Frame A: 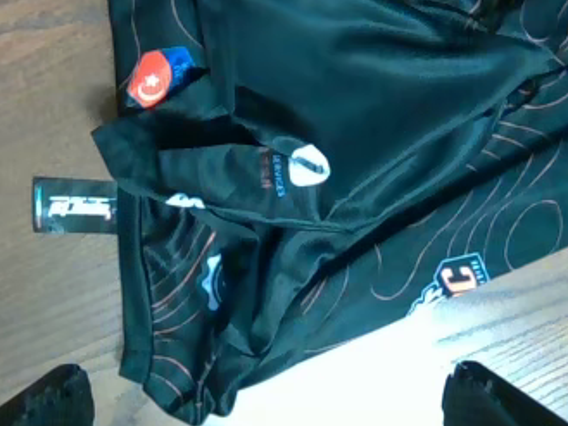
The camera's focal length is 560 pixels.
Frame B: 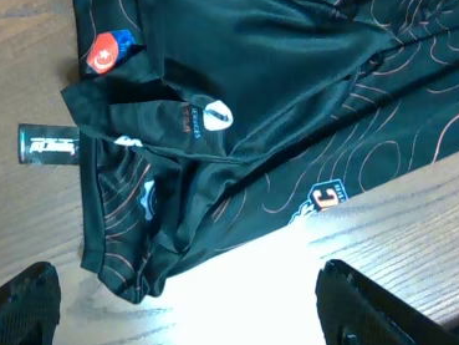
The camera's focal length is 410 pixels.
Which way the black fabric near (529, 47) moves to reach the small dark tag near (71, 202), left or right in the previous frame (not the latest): left.
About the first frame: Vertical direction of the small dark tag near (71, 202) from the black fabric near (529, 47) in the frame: down
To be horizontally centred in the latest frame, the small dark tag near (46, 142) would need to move right.
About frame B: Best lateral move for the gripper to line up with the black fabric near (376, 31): right.
